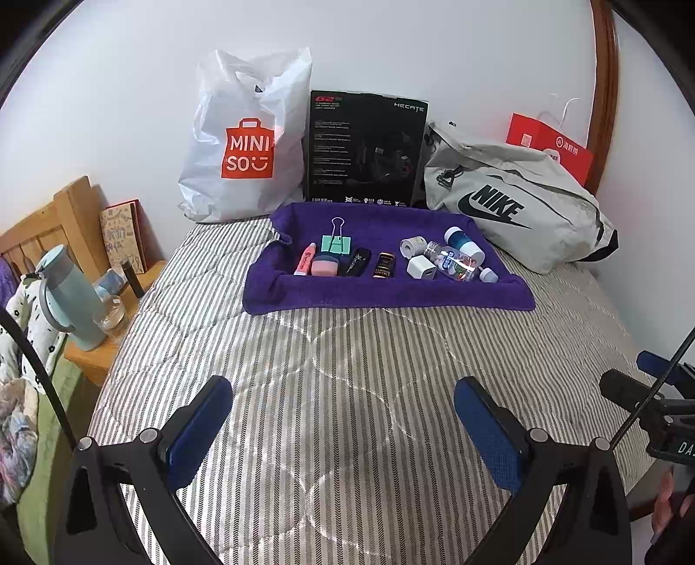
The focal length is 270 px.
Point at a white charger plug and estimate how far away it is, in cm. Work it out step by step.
Pixel: (421, 267)
Endpoints: (407, 267), (435, 267)
Span in the image = 435 - 407 = 28 px
True span ≈ 3.8 cm
Distance = focal length × true span / span in the image = 270 × 3.8 / 28 = 36.6 cm
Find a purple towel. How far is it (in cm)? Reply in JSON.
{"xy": [387, 291], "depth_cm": 30.4}
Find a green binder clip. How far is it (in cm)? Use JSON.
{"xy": [335, 242], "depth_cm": 38.2}
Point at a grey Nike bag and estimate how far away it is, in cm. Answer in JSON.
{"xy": [517, 204], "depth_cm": 37.0}
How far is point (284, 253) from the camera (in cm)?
34.1
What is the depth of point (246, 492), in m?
0.163
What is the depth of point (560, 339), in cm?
29.3
